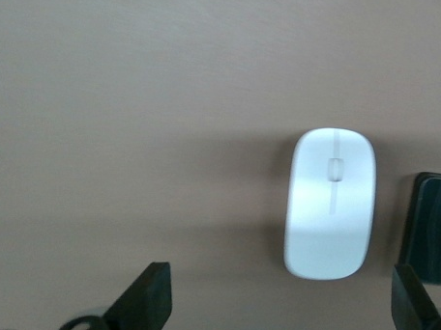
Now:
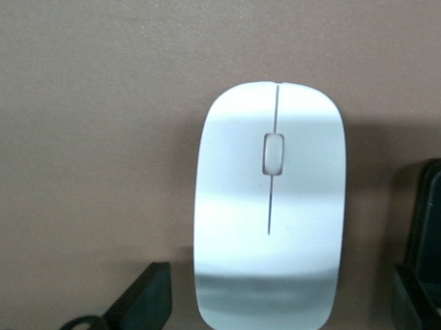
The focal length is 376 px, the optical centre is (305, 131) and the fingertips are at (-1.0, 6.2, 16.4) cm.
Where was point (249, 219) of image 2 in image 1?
[321, 205]
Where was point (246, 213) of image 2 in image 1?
[319, 202]
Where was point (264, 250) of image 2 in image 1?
[327, 223]
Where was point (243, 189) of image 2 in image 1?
[318, 188]
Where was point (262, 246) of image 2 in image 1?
[327, 221]
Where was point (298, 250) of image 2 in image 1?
[347, 224]
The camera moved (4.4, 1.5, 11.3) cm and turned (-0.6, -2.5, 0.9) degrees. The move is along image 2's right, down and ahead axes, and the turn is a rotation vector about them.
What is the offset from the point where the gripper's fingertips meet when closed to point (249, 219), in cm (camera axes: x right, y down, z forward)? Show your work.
Match in image 1: (321, 205)
Lens distortion: small
Corrected for the turn = (321, 205) rotated by (0.6, 2.5, -0.9) degrees = (339, 201)
Disparity in x = 339 - 249 = 90 px
Pixels from centre = 339 - 305 = 34 px
Depth = (focal length * move right - pixels from centre * move ahead) / disparity = (376 * 4.4 - 34 * 11.3) / 90 = (1654.4 - 384.2) / 90 = 1270.2 / 90 = 14.1 cm
Right of the camera = (x - centre x) * depth / focal length = (249 - 305) * 14.1 / 376 = -2.1 cm
Down from the camera = (y - centre y) * depth / focal length = (219 - 131) * 14.1 / 376 = 3.3 cm
Offset = (right, down, depth) - fingertips = (-2.1, 3.3, 14.1) - (-1.0, 6.2, 16.4) = (-1.1, -2.9, -2.3) cm
Between the fingers? no
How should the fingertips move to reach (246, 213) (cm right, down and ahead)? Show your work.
Match in image 1: (319, 202)
Lens distortion: small
Corrected for the turn = (319, 202) rotated by (0.6, 2.5, -0.9) degrees = (337, 198)
Disparity in x = 337 - 246 = 91 px
Pixels from centre = 337 - 305 = 32 px
Depth = (focal length * move right - pixels from centre * move ahead) / disparity = (376 * 4.4 - 32 * 11.3) / 91 = (1654.4 - 361.6) / 91 = 1292.8 / 91 = 14.2 cm
Right of the camera = (x - centre x) * depth / focal length = (246 - 305) * 14.2 / 376 = -2.2 cm
Down from the camera = (y - centre y) * depth / focal length = (213 - 131) * 14.2 / 376 = 3.1 cm
Offset = (right, down, depth) - fingertips = (-2.2, 3.1, 14.2) - (-1.0, 6.2, 16.4) = (-1.2, -3.1, -2.2) cm
Between the fingers? no
